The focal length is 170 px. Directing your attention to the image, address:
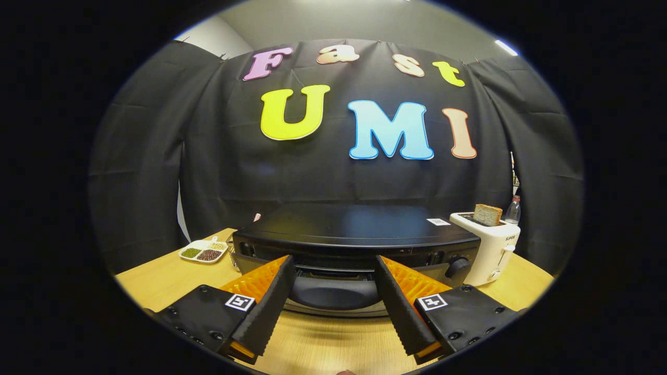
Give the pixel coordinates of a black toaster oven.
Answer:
(359, 226)

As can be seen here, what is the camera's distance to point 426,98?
625 mm

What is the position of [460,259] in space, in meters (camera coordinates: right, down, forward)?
(0.154, 0.094, 0.158)

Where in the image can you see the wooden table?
(333, 338)

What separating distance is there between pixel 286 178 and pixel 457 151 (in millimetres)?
779

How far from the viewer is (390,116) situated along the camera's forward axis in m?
0.641

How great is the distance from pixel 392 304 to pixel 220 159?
899 millimetres

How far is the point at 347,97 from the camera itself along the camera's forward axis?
648mm

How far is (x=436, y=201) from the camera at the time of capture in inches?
25.49

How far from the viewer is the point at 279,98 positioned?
658 millimetres

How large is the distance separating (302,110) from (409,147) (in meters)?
0.497

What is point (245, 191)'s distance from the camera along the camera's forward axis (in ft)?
2.238

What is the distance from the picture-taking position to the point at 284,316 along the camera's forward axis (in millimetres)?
196

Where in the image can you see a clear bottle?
(514, 210)

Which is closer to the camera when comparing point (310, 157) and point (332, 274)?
point (332, 274)

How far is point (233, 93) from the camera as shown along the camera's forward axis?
66.5 centimetres

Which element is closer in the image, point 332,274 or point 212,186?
point 332,274

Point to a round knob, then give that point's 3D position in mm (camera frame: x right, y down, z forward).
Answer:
[457,266], at (146, 101, 152)

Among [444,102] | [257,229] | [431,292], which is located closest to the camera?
[431,292]

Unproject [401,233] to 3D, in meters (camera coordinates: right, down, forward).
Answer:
(0.079, 0.056, 0.198)

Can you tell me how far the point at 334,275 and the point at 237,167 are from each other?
72.5cm

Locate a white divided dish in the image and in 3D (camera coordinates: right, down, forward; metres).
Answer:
(204,251), at (-0.404, 0.197, 0.368)

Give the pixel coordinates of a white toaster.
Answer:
[490,250]
